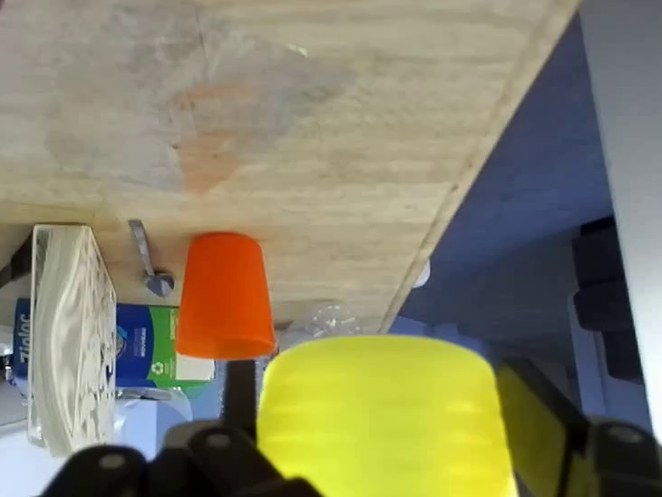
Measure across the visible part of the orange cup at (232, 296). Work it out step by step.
Actual size ≈ 6.9 cm
Endpoints: (181, 296), (268, 296)
Apparent size = 268 - 181 = 87 px
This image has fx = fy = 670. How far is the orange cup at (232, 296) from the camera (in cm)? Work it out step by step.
Depth = focal length * actual size / apparent size = 670 * 6.9 / 87 = 53.1 cm
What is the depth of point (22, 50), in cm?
28.9
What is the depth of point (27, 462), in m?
1.482
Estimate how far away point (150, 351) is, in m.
0.674
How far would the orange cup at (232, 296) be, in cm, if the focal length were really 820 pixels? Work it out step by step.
Depth = focal length * actual size / apparent size = 820 * 6.9 / 87 = 65.0 cm
